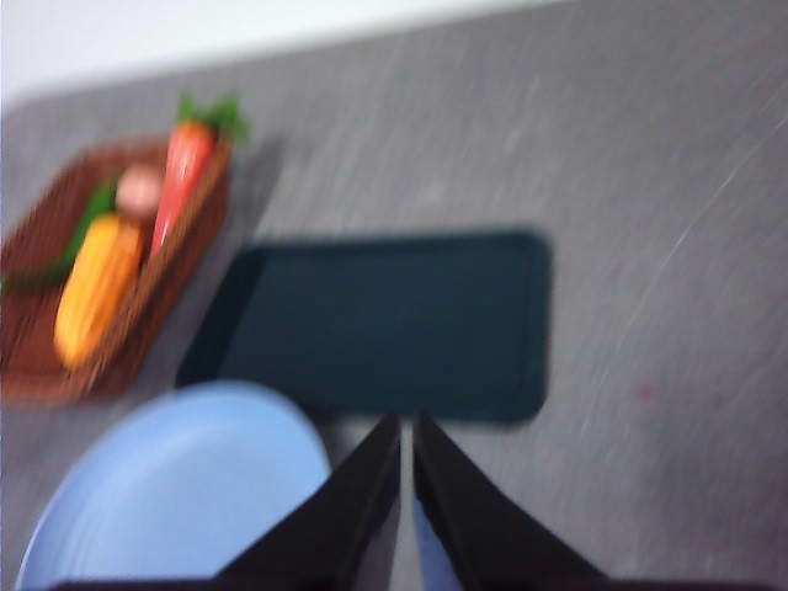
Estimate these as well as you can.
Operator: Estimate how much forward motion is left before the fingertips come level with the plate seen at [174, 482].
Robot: The plate seen at [174, 482] is 19.5 centimeters ahead.
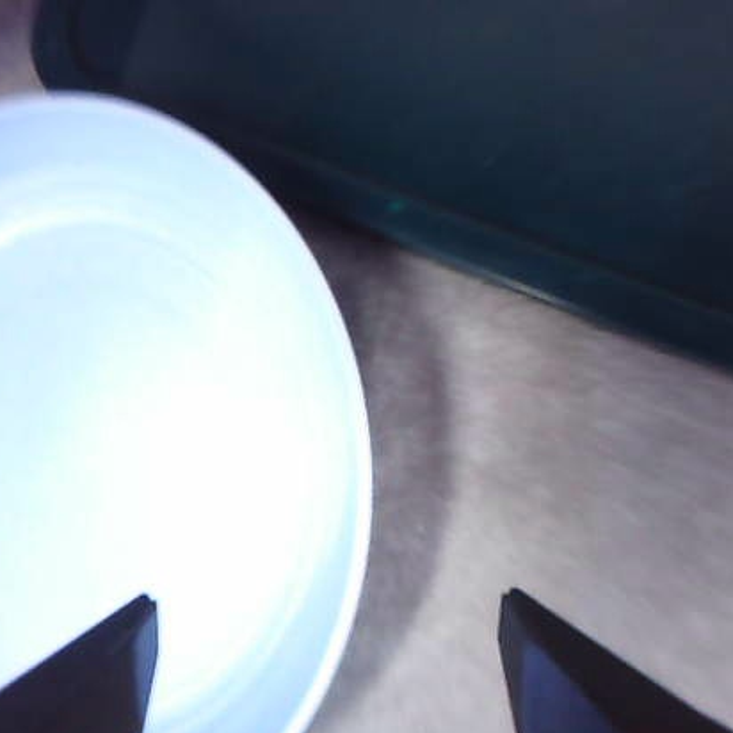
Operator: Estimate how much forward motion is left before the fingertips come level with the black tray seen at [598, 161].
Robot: The black tray seen at [598, 161] is 8.4 centimeters ahead.
